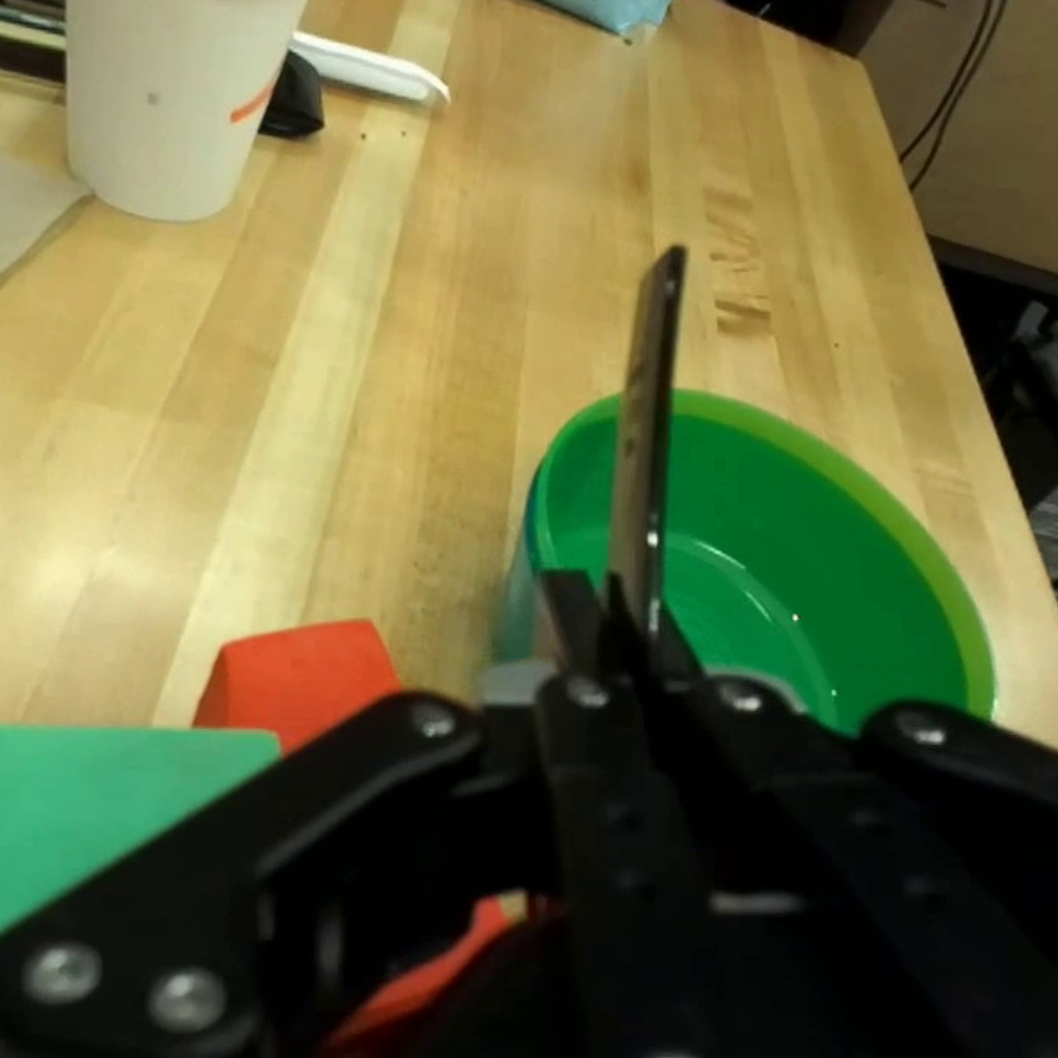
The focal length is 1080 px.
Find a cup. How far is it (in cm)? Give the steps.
Location: (177, 60)
Opposite edges: (68, 110), (265, 110)
Size in pixels = 265 - 68 = 197 px
Actual size ~ 6.3 cm
Depth = focal length * actual size / size in pixels = 1080 * 6.3 / 197 = 34.5 cm
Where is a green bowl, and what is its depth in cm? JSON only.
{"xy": [816, 597], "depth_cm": 30.5}
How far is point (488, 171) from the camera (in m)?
0.464
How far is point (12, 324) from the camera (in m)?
0.321
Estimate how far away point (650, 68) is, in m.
0.586
